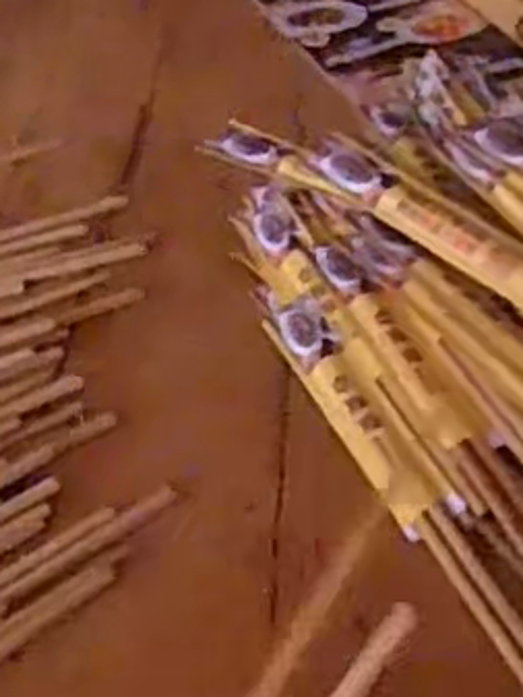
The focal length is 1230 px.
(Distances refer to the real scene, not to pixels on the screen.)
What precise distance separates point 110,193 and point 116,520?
0.277 m

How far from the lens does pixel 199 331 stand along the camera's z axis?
0.655 m

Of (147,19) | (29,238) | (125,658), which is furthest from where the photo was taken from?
(147,19)

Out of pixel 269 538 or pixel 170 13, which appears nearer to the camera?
pixel 269 538

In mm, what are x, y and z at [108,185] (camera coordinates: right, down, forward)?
(-98, -105, 782)

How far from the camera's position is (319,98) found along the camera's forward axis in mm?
850

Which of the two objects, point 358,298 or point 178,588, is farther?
point 358,298

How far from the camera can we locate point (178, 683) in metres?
0.507

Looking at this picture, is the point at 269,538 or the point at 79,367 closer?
the point at 269,538

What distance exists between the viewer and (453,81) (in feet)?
2.525

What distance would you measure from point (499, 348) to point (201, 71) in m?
0.391

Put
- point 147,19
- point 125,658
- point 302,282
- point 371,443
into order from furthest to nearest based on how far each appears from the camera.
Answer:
1. point 147,19
2. point 302,282
3. point 371,443
4. point 125,658

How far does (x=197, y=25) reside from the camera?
934 mm

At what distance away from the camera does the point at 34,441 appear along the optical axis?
60.1cm

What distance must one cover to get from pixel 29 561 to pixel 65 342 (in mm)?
140

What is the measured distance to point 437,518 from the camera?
55.5 cm

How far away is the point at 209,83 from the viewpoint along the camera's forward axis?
868 mm

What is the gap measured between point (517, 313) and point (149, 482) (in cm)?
19.3

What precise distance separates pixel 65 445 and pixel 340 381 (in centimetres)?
13.9

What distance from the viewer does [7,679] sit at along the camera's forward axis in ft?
1.694

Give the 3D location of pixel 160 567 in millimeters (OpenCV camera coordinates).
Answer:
(-45, 96, 549)

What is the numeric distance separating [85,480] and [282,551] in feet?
0.331

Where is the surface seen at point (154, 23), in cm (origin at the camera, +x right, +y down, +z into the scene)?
(-8.4, -25.2, 93.8)
